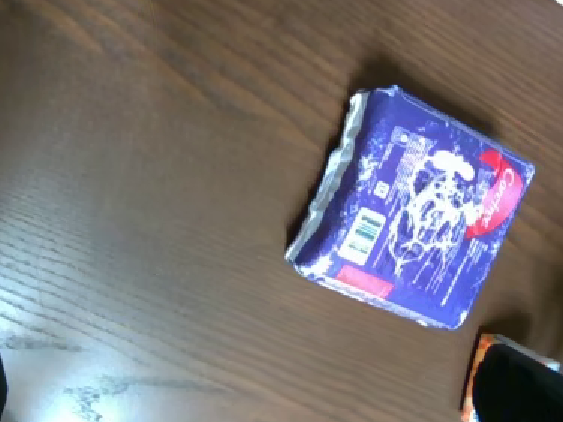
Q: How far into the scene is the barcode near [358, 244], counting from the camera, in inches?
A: ~11.7 in.
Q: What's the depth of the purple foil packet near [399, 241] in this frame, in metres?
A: ~0.302 m.
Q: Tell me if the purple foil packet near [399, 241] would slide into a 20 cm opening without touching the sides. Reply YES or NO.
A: YES.
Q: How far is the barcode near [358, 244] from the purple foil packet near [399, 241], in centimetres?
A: ~2.7 cm.
